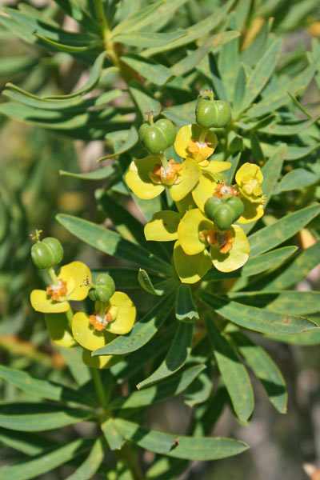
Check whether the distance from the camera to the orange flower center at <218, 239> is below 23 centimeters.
yes

